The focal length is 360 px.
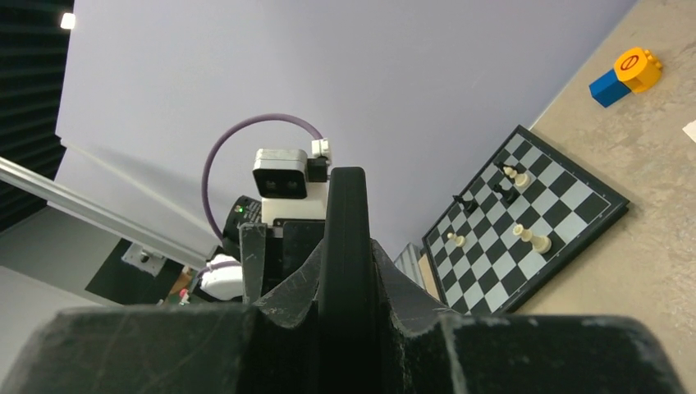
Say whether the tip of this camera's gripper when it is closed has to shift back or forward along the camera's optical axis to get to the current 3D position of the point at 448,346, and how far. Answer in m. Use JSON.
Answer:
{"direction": "back", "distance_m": 0.113}

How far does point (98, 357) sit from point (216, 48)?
0.818m

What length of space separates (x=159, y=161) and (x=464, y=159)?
0.752 meters

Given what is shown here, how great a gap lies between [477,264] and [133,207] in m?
0.937

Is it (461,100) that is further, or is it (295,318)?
(461,100)

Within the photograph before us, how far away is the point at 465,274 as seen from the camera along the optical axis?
619 mm

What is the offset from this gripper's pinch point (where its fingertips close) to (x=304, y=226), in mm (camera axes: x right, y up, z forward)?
(-40, 5, 151)

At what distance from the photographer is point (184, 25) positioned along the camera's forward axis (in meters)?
0.721

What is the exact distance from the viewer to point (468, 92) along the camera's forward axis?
699mm

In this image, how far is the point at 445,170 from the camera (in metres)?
0.784

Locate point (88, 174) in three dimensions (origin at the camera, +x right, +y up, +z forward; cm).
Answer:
(-74.1, 7.6, 97.9)

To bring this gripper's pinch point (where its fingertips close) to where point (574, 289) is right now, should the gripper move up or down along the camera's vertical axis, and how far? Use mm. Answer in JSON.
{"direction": "down", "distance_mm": 84}

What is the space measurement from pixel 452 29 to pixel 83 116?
895 mm

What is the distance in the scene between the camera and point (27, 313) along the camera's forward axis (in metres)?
2.492

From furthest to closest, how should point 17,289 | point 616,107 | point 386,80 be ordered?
1. point 17,289
2. point 386,80
3. point 616,107

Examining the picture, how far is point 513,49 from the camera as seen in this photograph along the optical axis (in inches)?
25.94

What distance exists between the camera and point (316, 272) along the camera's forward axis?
4.07 inches

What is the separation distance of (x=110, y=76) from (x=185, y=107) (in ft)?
0.610

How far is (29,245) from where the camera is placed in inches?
118.22

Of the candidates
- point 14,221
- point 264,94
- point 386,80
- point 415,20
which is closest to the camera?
point 415,20

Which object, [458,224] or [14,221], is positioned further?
[14,221]

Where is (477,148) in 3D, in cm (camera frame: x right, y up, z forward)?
(25.9, 11.2, 75.0)

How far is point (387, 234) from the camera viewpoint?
0.899 meters

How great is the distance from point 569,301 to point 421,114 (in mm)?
438

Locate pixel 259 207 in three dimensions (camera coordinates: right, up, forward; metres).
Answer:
(-0.103, -0.006, 0.386)

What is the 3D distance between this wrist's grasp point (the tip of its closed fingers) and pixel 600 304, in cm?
39.6

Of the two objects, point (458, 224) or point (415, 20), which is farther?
point (458, 224)
